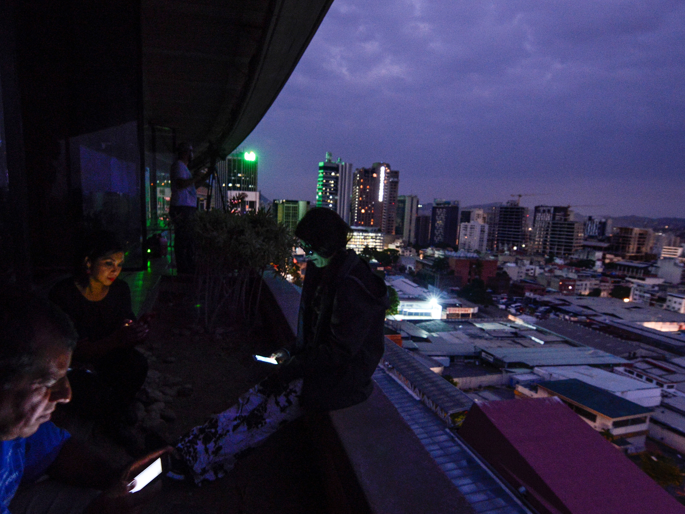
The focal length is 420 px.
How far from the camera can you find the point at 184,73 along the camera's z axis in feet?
17.6

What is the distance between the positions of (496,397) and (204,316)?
2080 centimetres

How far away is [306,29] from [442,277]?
183 ft

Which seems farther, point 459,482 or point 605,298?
point 605,298

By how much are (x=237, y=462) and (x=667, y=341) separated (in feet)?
151

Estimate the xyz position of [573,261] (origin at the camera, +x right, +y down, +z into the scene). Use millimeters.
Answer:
(42029, 1514, 87077)

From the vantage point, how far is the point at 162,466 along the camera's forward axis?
1346 millimetres

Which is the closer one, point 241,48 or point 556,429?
point 241,48

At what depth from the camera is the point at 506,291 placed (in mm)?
59474

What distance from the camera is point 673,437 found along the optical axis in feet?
67.5

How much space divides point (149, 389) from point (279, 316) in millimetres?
1709

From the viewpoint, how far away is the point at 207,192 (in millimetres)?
15913

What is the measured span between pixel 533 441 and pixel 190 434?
21.2 feet

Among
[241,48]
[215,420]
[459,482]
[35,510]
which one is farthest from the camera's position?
[459,482]

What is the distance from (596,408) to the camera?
18.6 m

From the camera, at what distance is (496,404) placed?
7.75 meters

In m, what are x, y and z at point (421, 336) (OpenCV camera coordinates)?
(5.39, 5.93, 31.27)

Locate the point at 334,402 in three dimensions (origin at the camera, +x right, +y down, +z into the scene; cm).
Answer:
(-6, 79, 220)

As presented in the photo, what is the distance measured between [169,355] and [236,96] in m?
4.21

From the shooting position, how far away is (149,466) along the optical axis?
1.17 meters

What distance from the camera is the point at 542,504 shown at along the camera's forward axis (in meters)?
5.95

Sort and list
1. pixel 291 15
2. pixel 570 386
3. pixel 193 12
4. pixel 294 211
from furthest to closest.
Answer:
1. pixel 570 386
2. pixel 294 211
3. pixel 193 12
4. pixel 291 15
